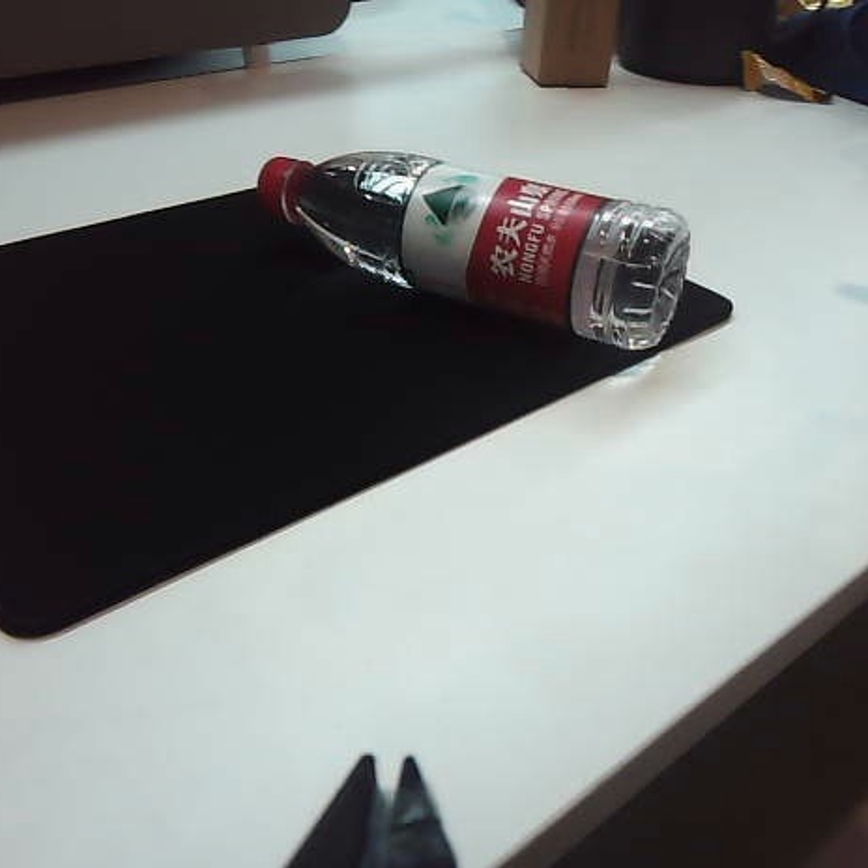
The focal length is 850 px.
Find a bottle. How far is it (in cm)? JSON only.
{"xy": [586, 262], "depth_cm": 36.5}
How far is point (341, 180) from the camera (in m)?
0.423
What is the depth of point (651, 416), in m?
0.361
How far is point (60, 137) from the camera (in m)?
0.609
